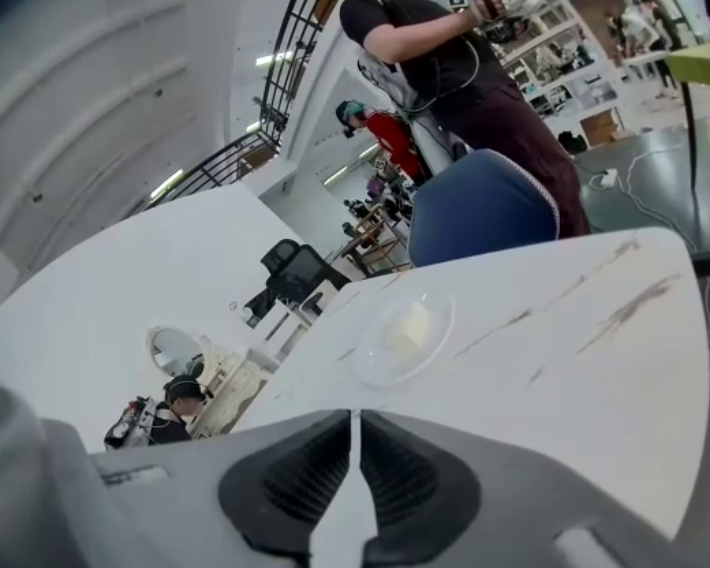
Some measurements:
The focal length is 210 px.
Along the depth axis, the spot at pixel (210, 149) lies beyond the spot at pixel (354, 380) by 13.9 feet.
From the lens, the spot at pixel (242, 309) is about 4.6 feet away.
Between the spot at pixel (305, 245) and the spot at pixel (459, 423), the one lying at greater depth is the spot at pixel (305, 245).
